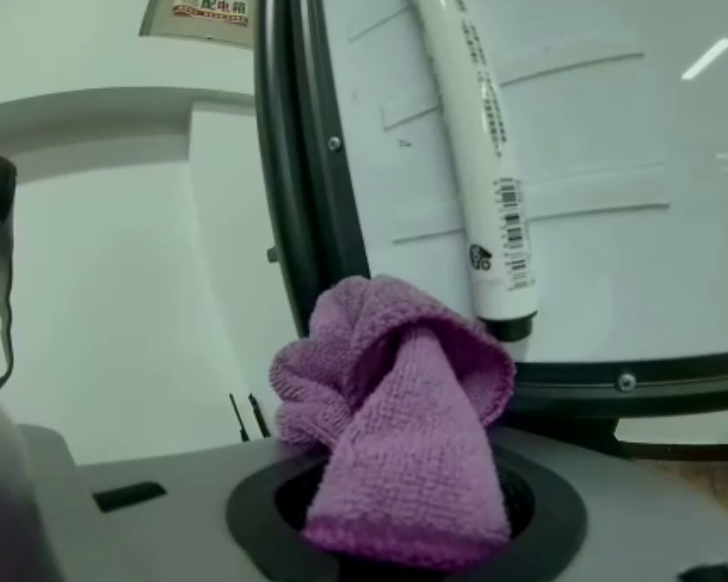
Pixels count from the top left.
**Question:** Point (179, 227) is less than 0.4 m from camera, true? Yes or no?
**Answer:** No.

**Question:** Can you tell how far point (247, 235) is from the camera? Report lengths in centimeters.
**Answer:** ~81.7 cm.

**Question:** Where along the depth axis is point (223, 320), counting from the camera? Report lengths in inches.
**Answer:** ~31.0 in.

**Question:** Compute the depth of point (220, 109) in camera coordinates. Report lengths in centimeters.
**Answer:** ~70.1 cm.

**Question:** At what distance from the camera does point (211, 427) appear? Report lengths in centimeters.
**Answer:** ~74.8 cm.

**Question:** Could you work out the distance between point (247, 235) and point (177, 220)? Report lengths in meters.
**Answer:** ~0.224 m.

